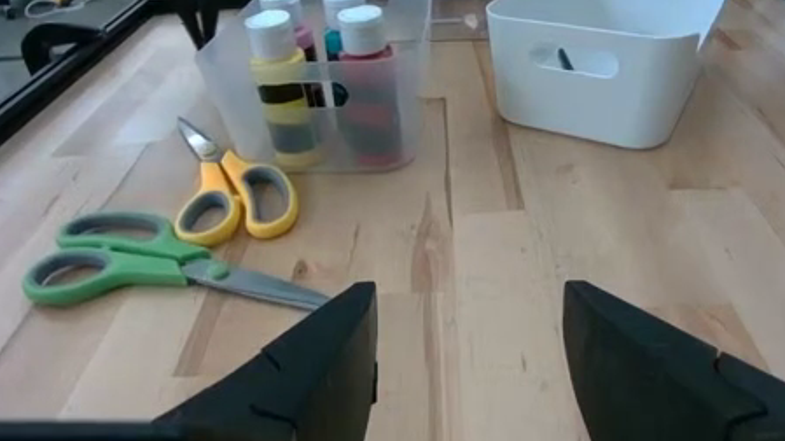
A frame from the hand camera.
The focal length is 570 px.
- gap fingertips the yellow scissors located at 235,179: 12 inches
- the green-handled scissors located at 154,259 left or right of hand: left
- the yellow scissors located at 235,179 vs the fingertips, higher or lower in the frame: higher
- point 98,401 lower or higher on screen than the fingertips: lower
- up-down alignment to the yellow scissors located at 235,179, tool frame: down by 2 inches
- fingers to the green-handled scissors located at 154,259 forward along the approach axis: 7 inches
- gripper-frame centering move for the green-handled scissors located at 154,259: left by 6 inches; down by 3 inches
